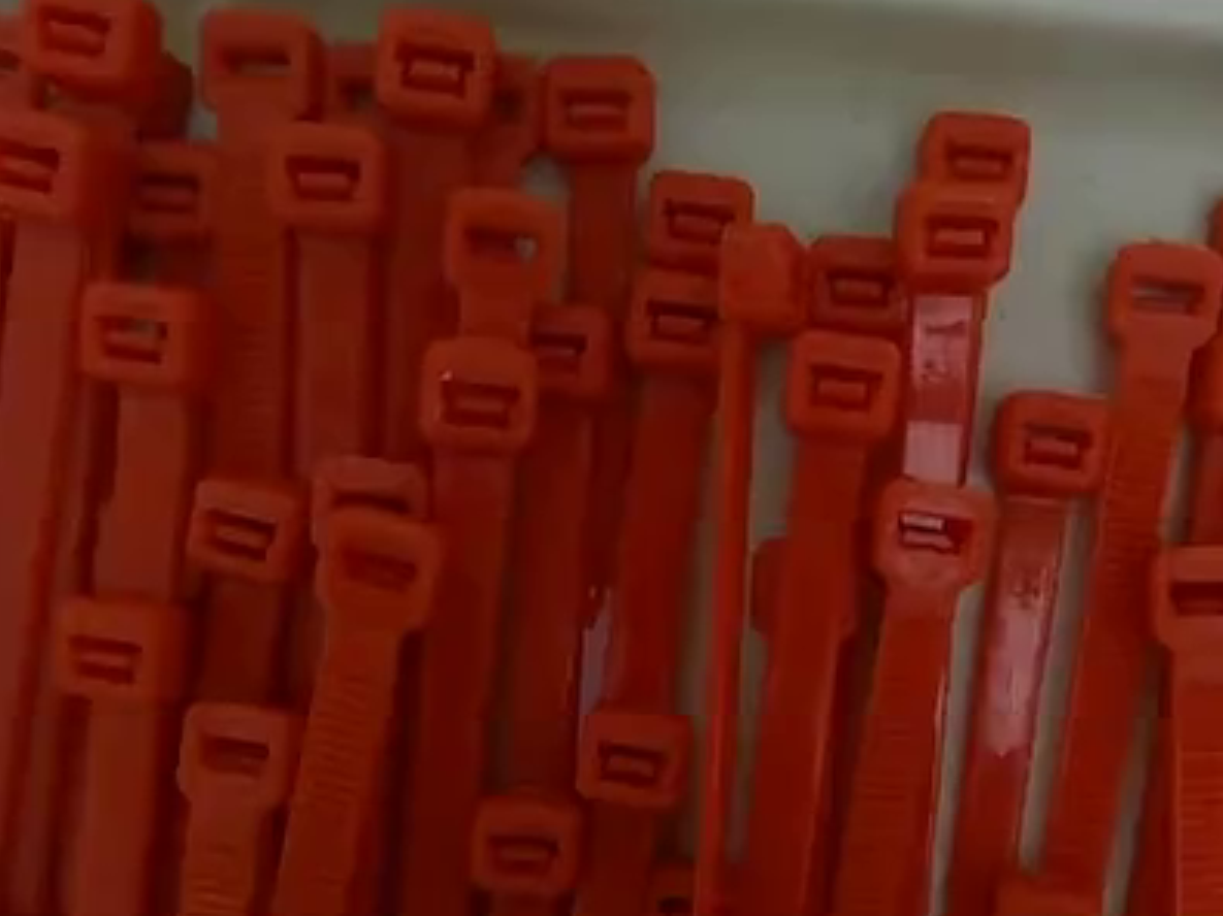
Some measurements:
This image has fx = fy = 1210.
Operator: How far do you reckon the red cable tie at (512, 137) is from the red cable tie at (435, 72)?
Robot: 0.8 cm.
